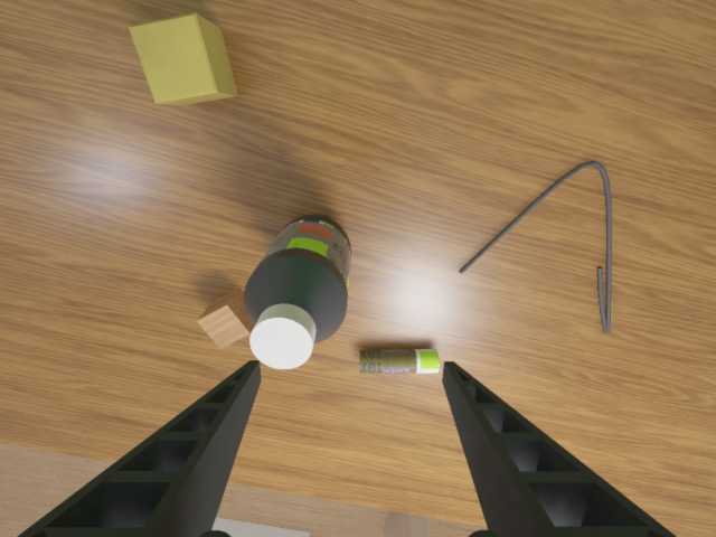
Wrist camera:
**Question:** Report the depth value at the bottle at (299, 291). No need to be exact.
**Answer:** Roughly 7 inches.

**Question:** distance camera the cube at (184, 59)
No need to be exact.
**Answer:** 8 inches.

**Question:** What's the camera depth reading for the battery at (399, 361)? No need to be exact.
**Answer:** Close to 12 inches.

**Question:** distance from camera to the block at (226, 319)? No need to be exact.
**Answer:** About 11 inches from the camera.

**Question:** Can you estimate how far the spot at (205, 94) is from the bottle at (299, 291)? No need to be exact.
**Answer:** About 5 inches apart.

